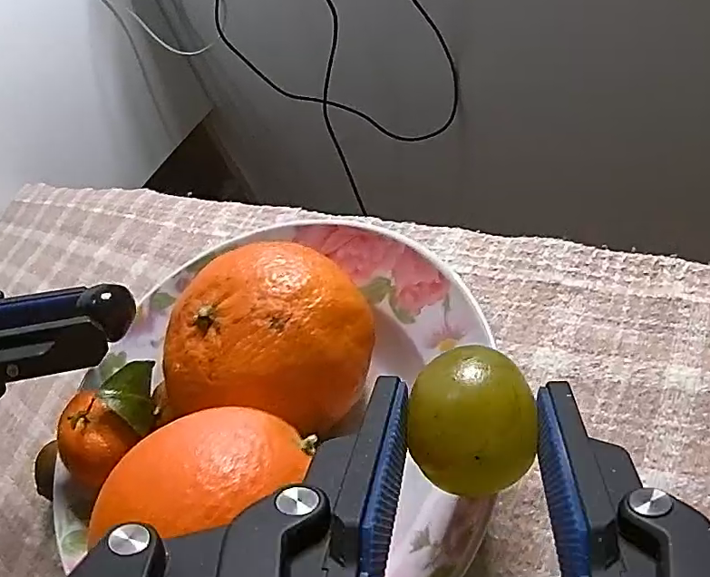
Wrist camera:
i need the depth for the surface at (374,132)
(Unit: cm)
63.0 centimeters
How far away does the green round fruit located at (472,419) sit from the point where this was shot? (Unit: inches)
4.4 inches
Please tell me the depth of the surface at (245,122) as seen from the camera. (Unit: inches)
29.0 inches
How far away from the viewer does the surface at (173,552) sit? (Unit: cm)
8.0 centimeters
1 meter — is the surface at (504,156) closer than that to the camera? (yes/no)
Yes
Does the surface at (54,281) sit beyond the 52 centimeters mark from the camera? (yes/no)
No
